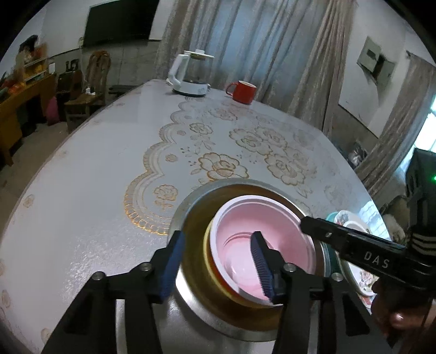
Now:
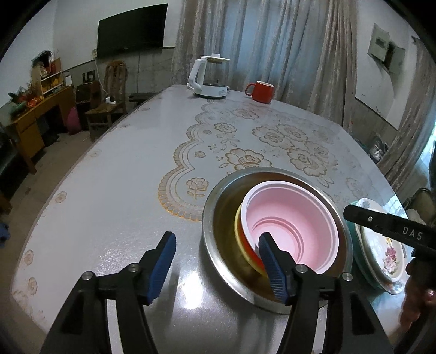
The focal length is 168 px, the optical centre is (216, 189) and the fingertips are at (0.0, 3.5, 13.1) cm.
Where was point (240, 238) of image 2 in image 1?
[208, 257]
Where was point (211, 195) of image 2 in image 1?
[181, 207]
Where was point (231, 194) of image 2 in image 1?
[203, 207]
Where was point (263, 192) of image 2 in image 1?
[238, 207]
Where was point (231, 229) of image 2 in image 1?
[200, 246]
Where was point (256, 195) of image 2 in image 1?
[230, 210]
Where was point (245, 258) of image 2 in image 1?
[211, 279]
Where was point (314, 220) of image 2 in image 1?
[290, 238]
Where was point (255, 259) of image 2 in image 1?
[222, 280]
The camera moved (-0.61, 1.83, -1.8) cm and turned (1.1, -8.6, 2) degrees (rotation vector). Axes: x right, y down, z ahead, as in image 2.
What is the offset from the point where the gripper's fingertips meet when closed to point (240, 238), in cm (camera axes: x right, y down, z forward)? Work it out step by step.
Same point in image 1: (208, 257)
Lens distortion: too large to triangulate
Estimated depth ≈ 13.9 cm
Right of the camera = (x - centre x) * depth / focal length = (240 - 216) * 13.9 / 168 = 2.0 cm
Down from the camera = (y - centre y) * depth / focal length = (238 - 189) * 13.9 / 168 = 4.1 cm
From the fingertips = (right, down, depth) - fingertips = (2.0, 4.1, 13.9) - (0.0, 3.5, 13.1) = (2.0, 0.6, 0.8) cm
Between the fingers? maybe
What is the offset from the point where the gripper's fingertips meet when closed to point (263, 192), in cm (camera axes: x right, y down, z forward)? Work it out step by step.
Same point in image 1: (238, 207)
Lens distortion: small
Without the rotation = (238, 207) rotated by (-1.1, 8.6, -2) degrees = (265, 210)
Disparity in y = 210 - 192 = 18 px
Pixels from centre = 210 - 189 = 21 px
Depth = (focal length * move down - pixels from centre * move ahead) / disparity = (168 * 1.83 - 21 * (-1.8)) / 18 = (307.44 - (-37.8)) / 18 = 345.24 / 18 = 19.2 cm
Right of the camera = (x - centre x) * depth / focal length = (263 - 216) * 19.2 / 168 = 5.4 cm
Down from the camera = (y - centre y) * depth / focal length = (192 - 189) * 19.2 / 168 = 0.3 cm
From the fingertips = (right, down, depth) - fingertips = (5.4, 0.3, 19.2) - (0.0, 3.5, 13.1) = (5.4, -3.2, 6.1) cm
Between the fingers? no
